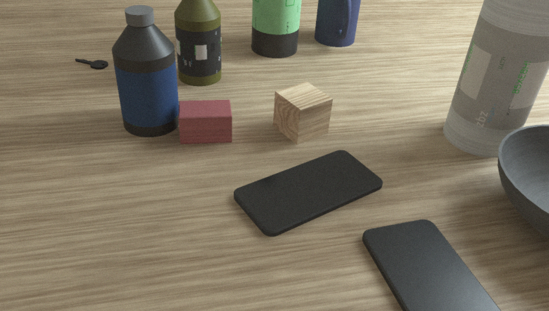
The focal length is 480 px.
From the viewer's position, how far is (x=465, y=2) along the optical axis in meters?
1.038

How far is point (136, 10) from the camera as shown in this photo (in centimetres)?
51.6

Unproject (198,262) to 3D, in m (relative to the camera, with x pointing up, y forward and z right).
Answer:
(-0.095, 0.430, -0.068)

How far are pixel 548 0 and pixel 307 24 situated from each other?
477 mm

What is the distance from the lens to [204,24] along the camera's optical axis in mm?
630

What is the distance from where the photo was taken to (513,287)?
1.400 feet

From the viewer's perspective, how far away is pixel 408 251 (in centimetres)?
44.3

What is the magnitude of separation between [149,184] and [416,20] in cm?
65.8

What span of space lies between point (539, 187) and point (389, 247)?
212 millimetres

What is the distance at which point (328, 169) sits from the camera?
534mm

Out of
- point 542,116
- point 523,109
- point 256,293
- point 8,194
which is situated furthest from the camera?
point 542,116

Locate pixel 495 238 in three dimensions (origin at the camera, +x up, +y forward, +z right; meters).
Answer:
(-0.081, 0.474, 0.217)

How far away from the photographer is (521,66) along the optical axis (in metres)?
0.510

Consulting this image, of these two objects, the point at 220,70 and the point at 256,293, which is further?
the point at 220,70

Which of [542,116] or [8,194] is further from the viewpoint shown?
[542,116]

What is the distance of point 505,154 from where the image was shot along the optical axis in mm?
516

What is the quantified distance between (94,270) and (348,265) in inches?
8.78
